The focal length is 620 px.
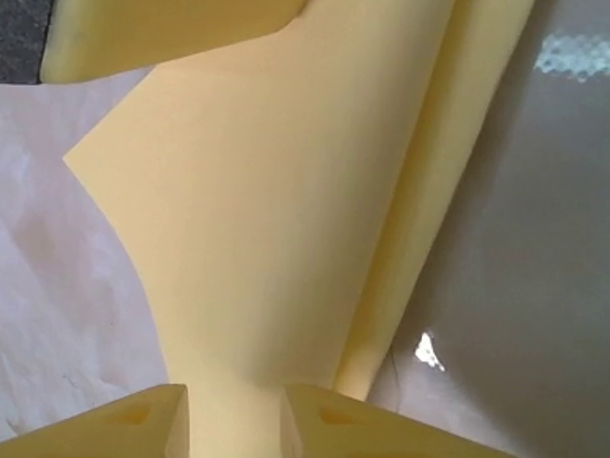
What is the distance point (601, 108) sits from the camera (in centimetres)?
8.4

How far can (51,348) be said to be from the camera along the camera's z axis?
194 millimetres

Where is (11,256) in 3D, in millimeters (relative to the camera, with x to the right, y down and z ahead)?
(-99, 10, 201)

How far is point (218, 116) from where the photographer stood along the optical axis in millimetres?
124

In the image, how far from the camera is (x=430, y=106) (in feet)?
0.31

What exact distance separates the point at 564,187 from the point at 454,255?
2.0cm

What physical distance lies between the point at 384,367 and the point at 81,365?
10.9cm

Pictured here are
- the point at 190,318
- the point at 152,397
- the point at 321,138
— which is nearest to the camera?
the point at 152,397

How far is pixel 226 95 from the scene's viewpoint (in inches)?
4.78

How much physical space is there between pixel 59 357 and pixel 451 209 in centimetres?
14.3

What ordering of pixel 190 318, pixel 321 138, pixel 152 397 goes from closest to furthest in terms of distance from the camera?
pixel 152 397 < pixel 321 138 < pixel 190 318

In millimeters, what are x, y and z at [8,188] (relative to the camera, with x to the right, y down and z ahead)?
(-98, -13, 195)

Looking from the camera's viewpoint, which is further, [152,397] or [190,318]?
[190,318]

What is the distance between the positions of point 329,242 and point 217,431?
0.191 feet

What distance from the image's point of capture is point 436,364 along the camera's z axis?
0.349 feet

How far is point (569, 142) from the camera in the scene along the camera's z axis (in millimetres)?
87

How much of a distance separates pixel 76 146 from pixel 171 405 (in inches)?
4.04

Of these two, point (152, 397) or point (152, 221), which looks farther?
point (152, 221)

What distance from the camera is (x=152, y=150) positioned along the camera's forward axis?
14.0 centimetres

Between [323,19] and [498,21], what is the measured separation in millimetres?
30

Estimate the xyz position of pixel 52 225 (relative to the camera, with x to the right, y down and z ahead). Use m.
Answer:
(-0.075, -0.001, 0.179)

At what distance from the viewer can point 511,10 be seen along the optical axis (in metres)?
0.09
